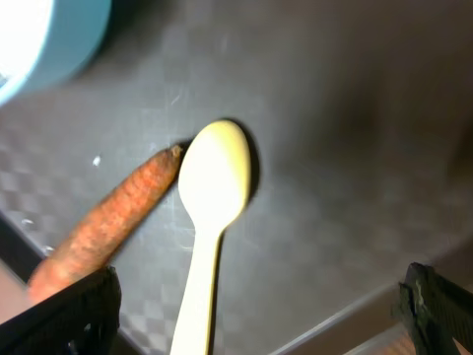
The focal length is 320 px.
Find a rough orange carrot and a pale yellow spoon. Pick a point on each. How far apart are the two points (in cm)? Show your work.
Rough orange carrot: at (84, 251), depth ≈ 16.3 cm
Pale yellow spoon: at (215, 166), depth ≈ 14.8 cm
Difference in the image plane ≈ 8.2 cm
Depth difference = 16.3 - 14.8 = 1.5 cm
Total distance = √(difference in the image plane² + depth difference²) = √(8.2² + 1.5²) = 8.3 cm
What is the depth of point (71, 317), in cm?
7.1
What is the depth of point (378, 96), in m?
0.130
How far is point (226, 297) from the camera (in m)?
0.173
